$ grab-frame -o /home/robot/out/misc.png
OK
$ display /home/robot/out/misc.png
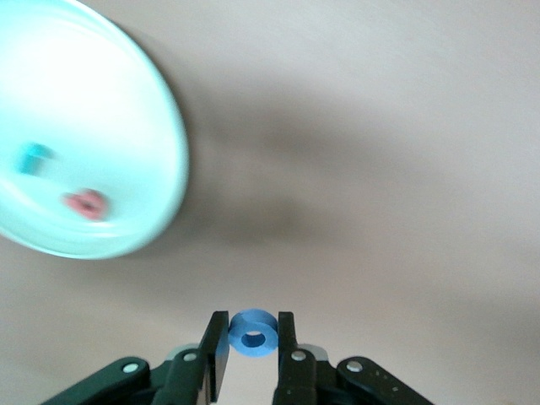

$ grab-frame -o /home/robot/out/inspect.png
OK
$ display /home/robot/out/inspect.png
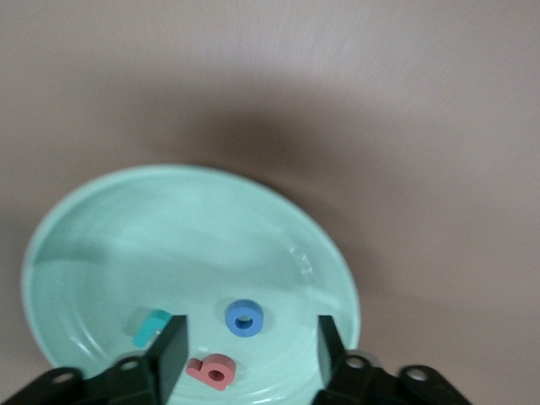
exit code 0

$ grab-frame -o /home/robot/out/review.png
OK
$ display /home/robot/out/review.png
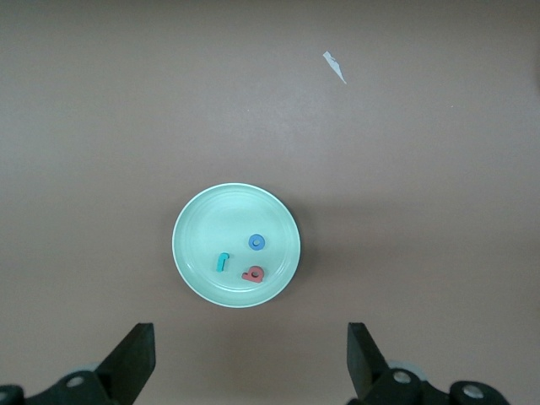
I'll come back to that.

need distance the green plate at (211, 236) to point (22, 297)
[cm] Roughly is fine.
35
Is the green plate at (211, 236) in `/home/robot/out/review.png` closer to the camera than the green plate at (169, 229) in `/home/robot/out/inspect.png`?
no
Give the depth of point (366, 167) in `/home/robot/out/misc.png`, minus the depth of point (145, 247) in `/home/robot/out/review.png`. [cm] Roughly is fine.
-28
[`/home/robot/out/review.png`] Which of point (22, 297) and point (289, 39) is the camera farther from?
point (22, 297)
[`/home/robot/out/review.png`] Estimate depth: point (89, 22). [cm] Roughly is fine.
48
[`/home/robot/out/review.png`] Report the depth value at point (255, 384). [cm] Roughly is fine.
56
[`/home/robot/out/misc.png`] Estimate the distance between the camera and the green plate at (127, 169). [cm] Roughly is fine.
26
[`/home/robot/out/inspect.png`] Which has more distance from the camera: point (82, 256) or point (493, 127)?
point (82, 256)
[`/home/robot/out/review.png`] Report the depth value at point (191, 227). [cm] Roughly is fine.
52
